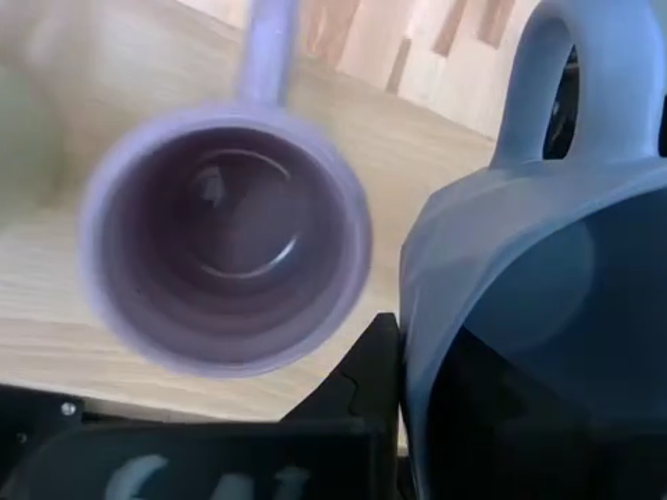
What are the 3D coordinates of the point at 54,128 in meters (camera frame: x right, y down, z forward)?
(-0.123, -0.054, 0.208)

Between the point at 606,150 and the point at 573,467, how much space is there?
0.222 feet

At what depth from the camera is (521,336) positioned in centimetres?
13.9

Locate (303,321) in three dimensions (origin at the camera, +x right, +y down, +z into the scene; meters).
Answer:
(-0.010, 0.024, 0.155)

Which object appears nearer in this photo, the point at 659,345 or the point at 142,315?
the point at 659,345

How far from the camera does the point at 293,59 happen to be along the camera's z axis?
8.77 inches

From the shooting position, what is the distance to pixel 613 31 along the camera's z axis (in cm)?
8.1

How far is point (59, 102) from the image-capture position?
0.21 meters

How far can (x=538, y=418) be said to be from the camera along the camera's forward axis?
0.184 feet

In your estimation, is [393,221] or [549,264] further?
[393,221]

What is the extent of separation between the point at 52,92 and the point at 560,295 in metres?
0.22

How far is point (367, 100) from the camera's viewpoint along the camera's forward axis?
9.25 inches

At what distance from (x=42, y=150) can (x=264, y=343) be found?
0.12 metres

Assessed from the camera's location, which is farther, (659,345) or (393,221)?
(393,221)

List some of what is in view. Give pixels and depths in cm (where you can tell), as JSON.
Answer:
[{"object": "purple mug", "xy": [227, 257], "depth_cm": 21.8}, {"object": "grey-blue mug", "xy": [585, 264], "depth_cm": 13.3}, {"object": "handle", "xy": [585, 84]}]

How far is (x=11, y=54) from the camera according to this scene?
20.1 cm

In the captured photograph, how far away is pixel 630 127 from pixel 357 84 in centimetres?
16.9

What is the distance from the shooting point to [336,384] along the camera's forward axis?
0.07m
